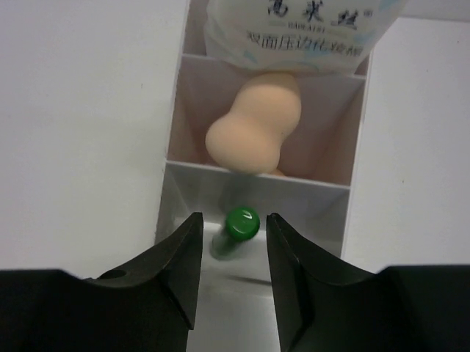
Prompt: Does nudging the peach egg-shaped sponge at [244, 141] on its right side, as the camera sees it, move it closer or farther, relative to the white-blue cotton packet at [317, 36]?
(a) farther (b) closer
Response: (a)

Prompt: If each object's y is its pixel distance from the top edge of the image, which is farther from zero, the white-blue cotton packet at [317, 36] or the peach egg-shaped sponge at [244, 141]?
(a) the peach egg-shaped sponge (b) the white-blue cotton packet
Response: (a)

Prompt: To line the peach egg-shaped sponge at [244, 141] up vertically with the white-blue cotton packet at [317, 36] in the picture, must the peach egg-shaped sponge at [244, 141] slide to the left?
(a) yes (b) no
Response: (b)

